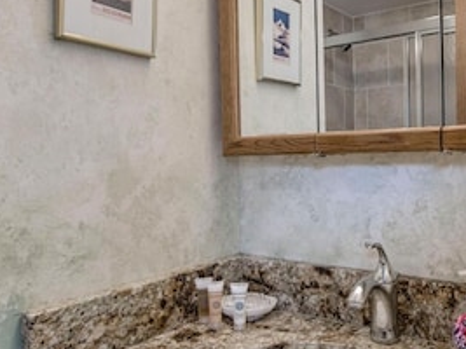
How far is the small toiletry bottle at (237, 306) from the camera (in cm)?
103.6
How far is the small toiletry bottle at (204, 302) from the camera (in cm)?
106.8
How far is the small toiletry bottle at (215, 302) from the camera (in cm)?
104.4
